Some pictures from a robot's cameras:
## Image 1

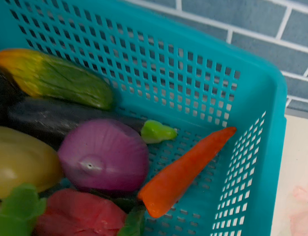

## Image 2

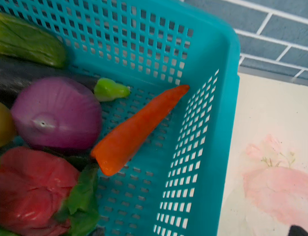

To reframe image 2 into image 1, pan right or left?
left
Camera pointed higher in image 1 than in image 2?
yes
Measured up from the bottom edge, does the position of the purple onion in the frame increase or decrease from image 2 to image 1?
decrease
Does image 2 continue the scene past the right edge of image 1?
yes
